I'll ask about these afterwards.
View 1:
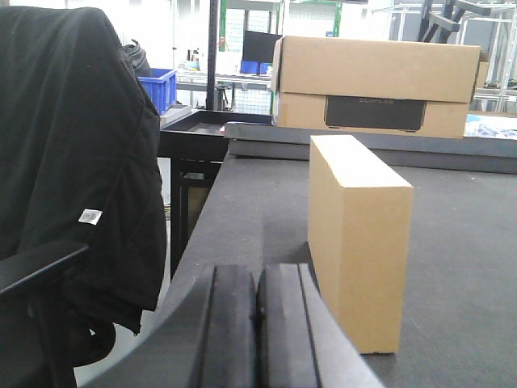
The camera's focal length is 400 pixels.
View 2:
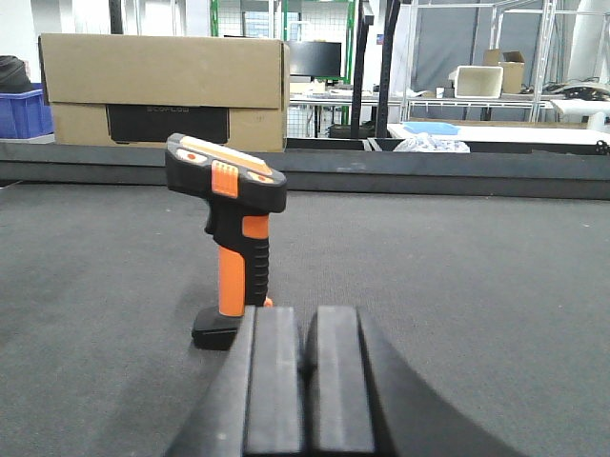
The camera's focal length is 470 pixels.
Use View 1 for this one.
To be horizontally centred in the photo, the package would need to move left.
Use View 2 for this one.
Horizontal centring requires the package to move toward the right.
